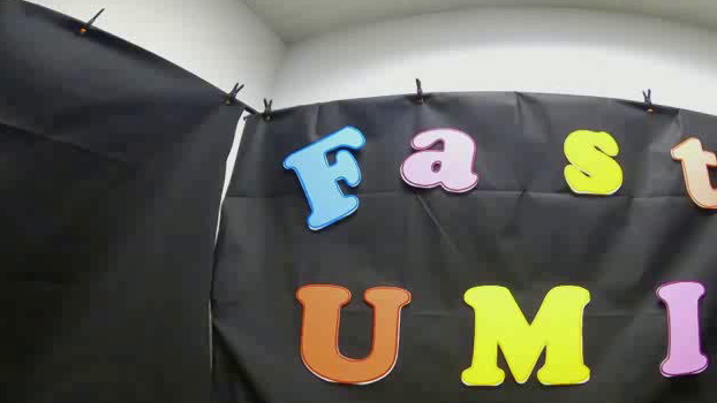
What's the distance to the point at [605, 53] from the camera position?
131.4 centimeters.
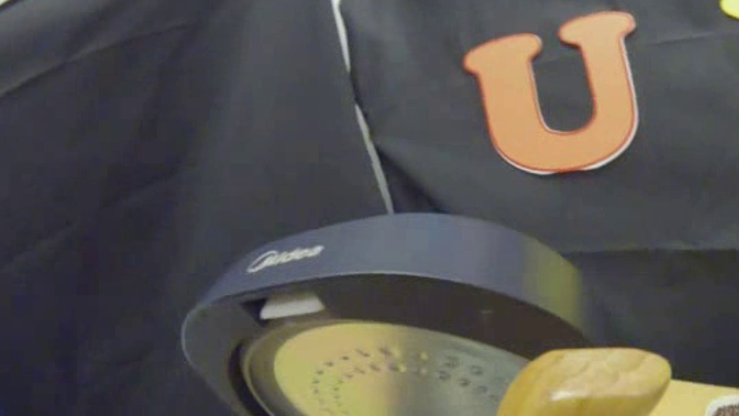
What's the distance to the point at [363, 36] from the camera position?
94.7 centimeters.
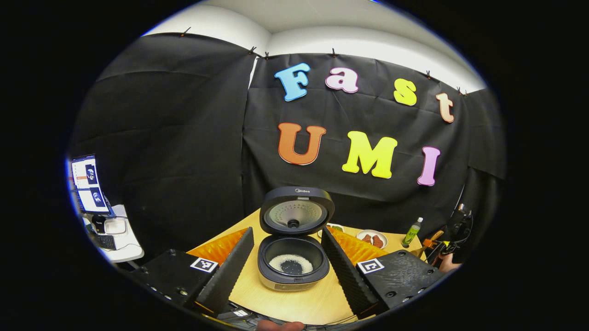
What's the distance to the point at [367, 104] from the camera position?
74.2 centimeters.
